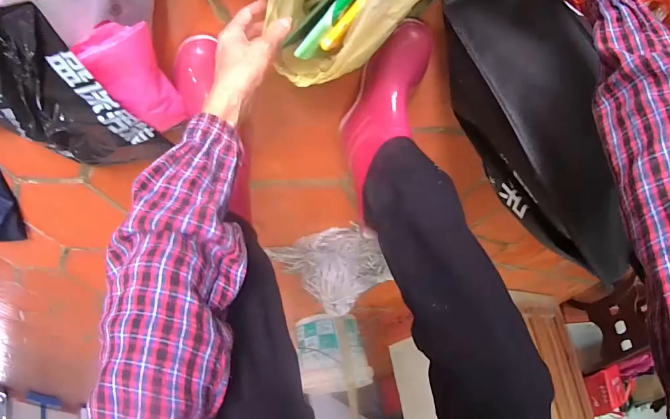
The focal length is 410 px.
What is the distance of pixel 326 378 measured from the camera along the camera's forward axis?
1.293 m

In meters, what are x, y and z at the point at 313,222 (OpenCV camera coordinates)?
(-0.044, 0.027, 0.853)

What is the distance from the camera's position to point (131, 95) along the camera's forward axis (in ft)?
1.326

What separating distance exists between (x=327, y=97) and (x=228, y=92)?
0.840 ft

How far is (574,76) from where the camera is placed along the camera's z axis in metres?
0.370

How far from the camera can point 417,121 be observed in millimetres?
645

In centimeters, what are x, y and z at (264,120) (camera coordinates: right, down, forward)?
(-10.6, -13.0, 59.7)

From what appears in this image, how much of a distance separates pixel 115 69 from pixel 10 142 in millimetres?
364

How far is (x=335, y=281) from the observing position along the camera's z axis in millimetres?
941

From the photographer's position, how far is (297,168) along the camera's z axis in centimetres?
69.1

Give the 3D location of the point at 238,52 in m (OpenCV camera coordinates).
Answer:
(-0.089, -0.140, 0.347)

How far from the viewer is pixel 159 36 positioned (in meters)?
0.441

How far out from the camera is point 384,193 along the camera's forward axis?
0.439m

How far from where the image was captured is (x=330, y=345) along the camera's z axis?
4.200ft
